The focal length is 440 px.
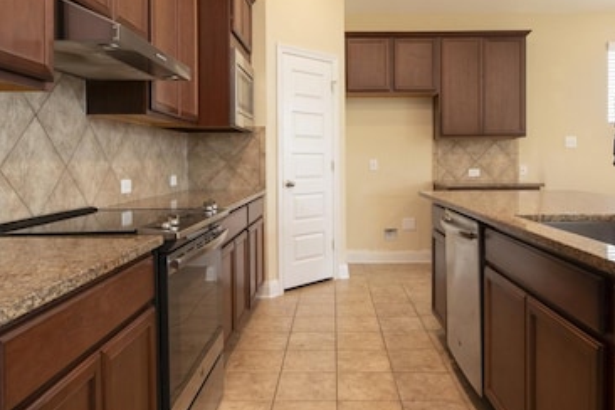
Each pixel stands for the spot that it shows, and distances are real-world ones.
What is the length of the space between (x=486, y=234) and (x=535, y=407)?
66cm

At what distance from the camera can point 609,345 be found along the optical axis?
1049mm

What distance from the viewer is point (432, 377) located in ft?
7.70

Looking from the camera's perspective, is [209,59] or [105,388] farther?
[209,59]

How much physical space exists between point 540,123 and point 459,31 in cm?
142

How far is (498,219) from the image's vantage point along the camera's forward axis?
1620 mm

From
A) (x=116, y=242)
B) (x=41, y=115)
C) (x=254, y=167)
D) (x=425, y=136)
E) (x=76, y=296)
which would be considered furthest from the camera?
(x=425, y=136)

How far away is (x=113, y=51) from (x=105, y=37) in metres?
0.17

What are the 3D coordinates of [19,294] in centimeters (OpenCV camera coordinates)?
(-53, 16, 87)

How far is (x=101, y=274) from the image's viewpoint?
1.13 metres

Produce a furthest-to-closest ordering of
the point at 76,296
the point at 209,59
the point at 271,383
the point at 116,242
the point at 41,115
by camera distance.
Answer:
the point at 209,59 > the point at 271,383 > the point at 41,115 > the point at 116,242 > the point at 76,296

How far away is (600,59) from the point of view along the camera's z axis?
4.67m

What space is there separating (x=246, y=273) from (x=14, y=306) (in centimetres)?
214

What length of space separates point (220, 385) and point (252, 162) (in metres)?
1.87

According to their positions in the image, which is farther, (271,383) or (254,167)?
(254,167)

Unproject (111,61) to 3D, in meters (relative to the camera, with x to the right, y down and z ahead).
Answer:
(-0.78, -0.59, 1.76)

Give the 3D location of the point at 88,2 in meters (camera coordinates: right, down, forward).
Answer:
(-0.76, -0.72, 1.52)

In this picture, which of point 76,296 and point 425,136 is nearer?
point 76,296

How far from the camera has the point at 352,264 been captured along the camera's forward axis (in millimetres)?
4840

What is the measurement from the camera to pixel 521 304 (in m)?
1.51

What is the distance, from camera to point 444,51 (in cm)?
438

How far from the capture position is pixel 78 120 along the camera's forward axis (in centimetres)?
216

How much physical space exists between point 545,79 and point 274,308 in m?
3.93
